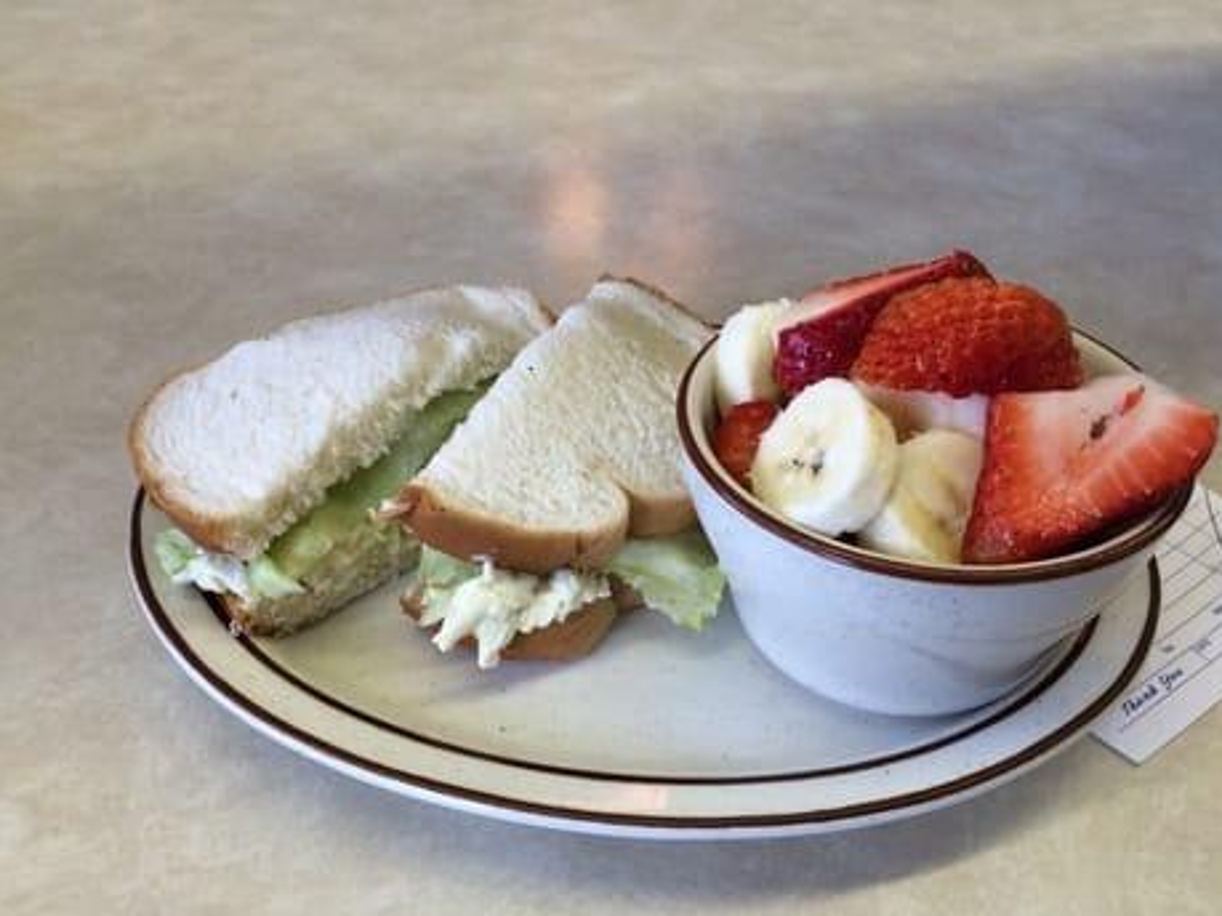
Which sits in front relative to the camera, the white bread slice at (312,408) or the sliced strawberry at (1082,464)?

The sliced strawberry.

